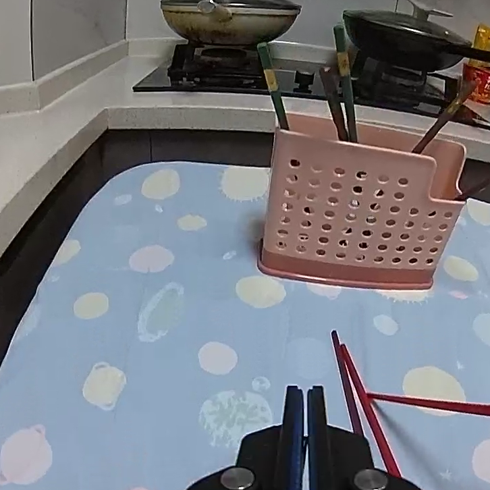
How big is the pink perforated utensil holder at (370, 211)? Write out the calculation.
Physical span ≈ 15.8 cm
Edge pixels: (353, 286), (374, 126)
Apparent span = √((374 − 353)² + (286 − 126)²) = 161 px
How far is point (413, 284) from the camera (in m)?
0.421
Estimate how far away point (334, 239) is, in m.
0.379
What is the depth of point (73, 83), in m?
0.682
